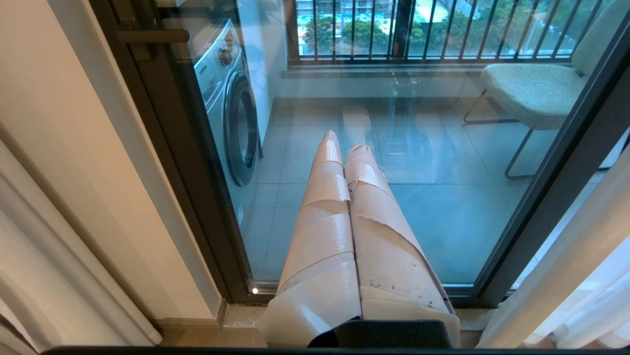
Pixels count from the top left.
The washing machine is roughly 11.1 cm across.
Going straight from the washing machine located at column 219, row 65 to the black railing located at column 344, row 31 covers 26.3 cm.
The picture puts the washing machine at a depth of 65.6 cm.
